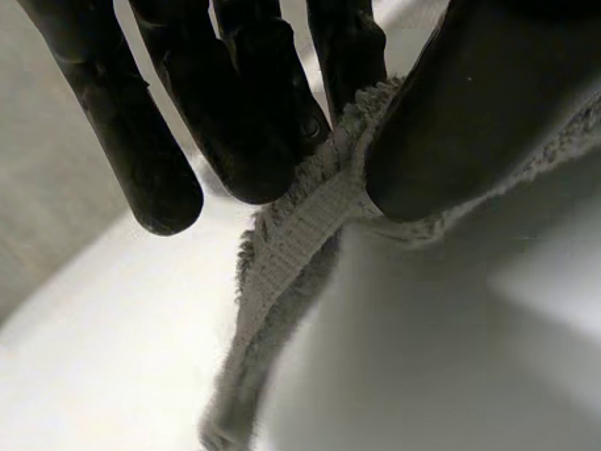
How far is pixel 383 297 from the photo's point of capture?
29.4cm

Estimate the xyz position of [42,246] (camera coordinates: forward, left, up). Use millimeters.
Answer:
(613, 301, -24)

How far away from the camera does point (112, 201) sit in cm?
62.8

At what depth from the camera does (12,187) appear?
58.8 cm

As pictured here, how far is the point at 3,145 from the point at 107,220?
136mm

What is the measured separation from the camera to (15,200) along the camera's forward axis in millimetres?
592

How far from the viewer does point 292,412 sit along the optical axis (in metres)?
0.270

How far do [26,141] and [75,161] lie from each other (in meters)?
0.053

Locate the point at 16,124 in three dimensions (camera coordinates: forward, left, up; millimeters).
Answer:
(574, 311, 111)

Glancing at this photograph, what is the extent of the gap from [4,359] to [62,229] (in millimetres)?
165

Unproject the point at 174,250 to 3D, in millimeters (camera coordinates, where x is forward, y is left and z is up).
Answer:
(462, 111, -22)

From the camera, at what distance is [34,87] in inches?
22.50

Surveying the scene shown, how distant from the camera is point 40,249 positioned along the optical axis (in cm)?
61.3

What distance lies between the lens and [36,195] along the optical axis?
59.8cm

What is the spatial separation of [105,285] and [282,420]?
0.958 feet

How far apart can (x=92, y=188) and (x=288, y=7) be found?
32.8cm

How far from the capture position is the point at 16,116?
57.2 centimetres
